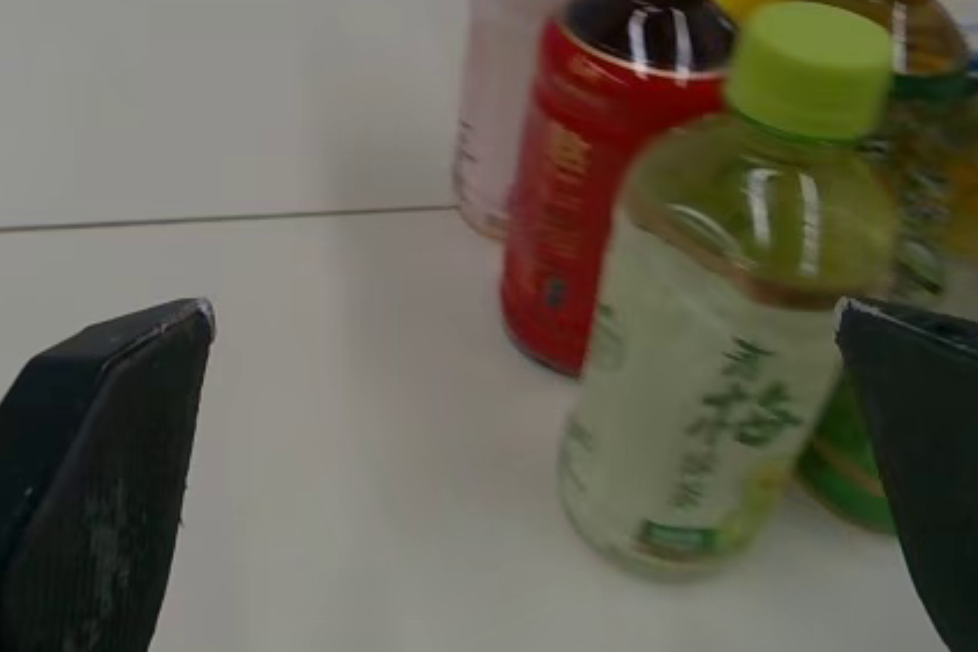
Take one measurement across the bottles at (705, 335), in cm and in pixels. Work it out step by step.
Real span ≈ 15.3 cm
Edges: (606, 554), (851, 15)
Span in the image = sqrt((851 - 606)^2 + (554 - 15)^2) = 592 px
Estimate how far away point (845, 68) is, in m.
0.178
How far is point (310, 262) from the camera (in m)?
0.360
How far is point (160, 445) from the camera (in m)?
0.085
